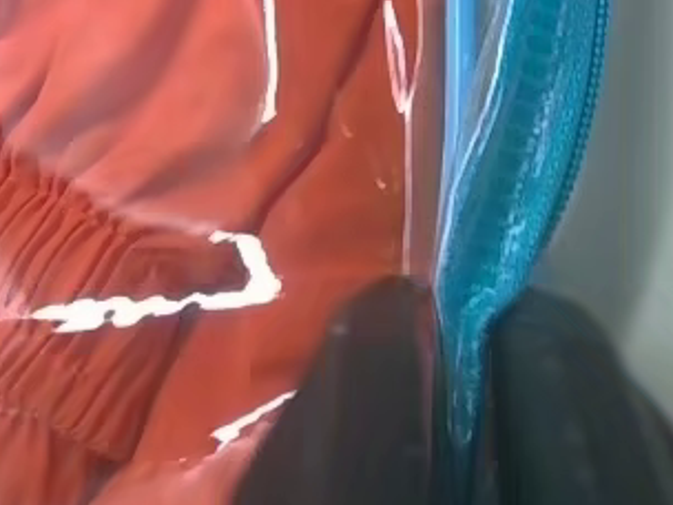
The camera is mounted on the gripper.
* **camera depth of the point at [308, 16]:** 11.3 cm
* **camera-to-point at [574, 94] distance:** 8.9 cm
* **distance camera to the point at [432, 107]:** 10.5 cm
* **the point at [459, 21] observed depth:** 9.6 cm
